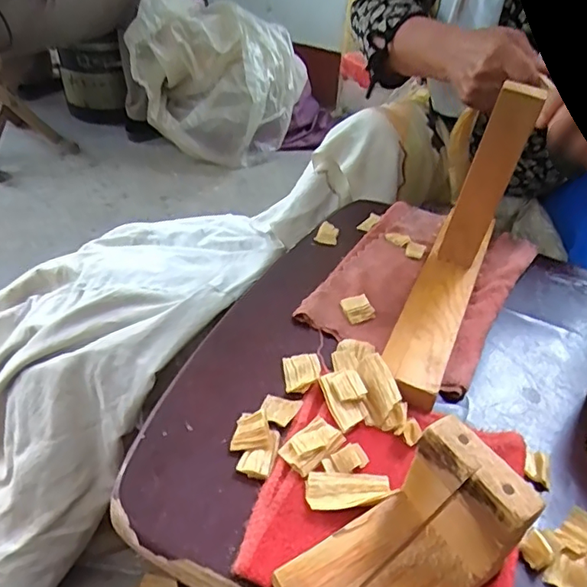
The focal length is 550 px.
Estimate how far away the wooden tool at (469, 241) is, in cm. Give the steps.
Edges: (521, 83), (404, 400)
True size parallel to the image plane ≈ 25.1 cm
Size in pixels = √((521 − 404)² + (400 − 83)²) = 338 px
Distance = focal length × true size / size in pixels = 550 × 25.1 / 338 = 40.8 cm
